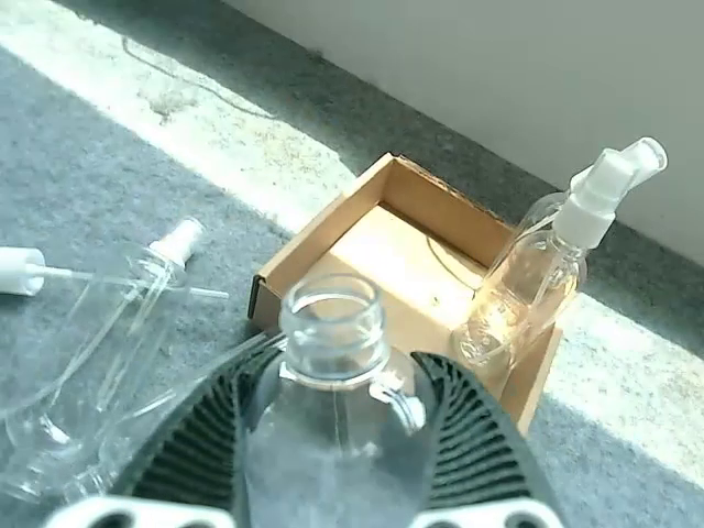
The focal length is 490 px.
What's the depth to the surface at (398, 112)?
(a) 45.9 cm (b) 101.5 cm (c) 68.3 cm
a
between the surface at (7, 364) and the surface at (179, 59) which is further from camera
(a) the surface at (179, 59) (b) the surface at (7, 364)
a
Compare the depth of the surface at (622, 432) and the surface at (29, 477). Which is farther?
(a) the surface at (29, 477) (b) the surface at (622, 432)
b
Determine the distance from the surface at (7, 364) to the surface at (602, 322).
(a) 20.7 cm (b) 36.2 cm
b
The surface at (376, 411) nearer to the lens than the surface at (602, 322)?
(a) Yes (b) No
a
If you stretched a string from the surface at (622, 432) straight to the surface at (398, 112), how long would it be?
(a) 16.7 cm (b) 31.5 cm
b
